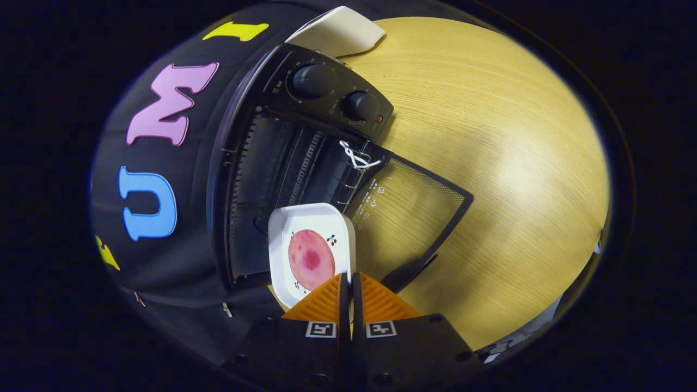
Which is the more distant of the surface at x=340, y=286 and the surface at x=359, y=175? surface at x=359, y=175
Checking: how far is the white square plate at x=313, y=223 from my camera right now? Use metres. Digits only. 0.192
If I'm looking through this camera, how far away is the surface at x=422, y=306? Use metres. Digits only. 0.197
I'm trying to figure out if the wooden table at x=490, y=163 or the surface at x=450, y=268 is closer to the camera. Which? wooden table at x=490, y=163
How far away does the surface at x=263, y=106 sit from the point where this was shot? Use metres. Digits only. 0.107
